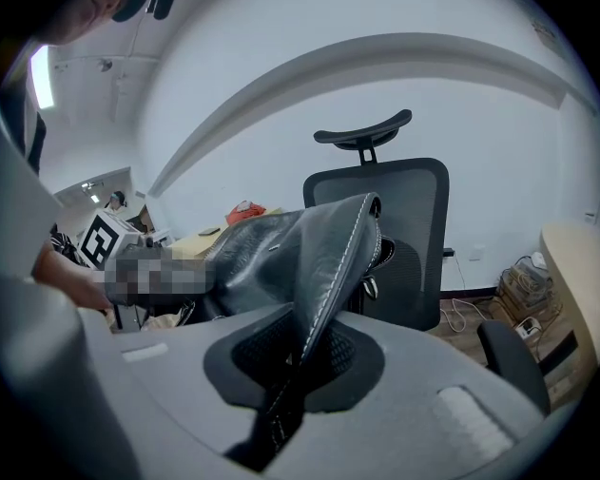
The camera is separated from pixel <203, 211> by 52.2 inches.
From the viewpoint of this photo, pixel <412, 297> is 13.3 inches away.
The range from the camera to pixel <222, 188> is 42.4 inches.
